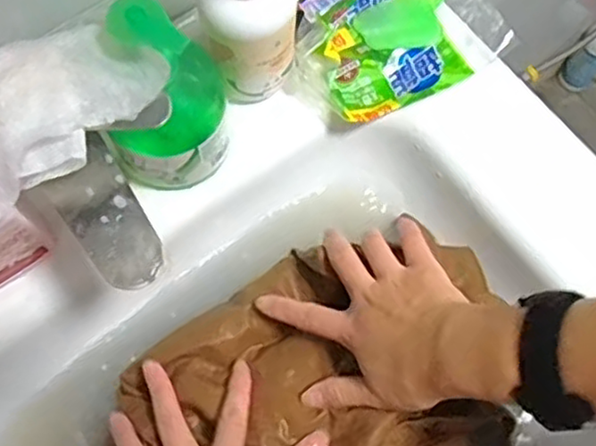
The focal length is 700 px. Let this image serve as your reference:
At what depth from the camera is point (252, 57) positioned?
1.485ft

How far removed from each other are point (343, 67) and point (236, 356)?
0.743 ft

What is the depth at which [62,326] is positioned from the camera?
519 millimetres

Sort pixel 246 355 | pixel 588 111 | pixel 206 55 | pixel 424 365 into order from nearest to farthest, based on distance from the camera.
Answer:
1. pixel 424 365
2. pixel 206 55
3. pixel 246 355
4. pixel 588 111

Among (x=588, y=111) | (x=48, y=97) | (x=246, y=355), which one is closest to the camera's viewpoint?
(x=48, y=97)

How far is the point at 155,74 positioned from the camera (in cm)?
36.2

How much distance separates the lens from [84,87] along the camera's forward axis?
360 mm

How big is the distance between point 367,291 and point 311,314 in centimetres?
4.4

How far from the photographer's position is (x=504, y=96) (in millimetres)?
520

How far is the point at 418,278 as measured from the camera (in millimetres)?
441

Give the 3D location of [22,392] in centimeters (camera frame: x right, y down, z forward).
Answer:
(-19.7, 12.1, 50.2)

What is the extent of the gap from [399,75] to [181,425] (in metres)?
0.30

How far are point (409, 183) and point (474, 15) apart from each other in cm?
14.0

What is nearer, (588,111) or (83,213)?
(83,213)

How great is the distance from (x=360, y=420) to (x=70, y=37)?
294 millimetres

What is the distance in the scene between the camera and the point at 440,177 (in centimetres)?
52.5

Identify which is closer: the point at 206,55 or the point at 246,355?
the point at 206,55

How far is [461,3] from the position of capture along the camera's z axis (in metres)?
0.55

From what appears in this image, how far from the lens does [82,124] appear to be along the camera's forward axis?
13.96 inches

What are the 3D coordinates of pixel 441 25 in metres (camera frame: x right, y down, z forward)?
(0.112, -0.155, 0.544)

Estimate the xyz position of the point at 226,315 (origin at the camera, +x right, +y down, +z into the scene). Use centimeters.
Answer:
(-5.2, 6.7, 50.9)

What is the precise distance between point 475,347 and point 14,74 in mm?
274

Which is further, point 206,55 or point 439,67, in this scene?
point 439,67
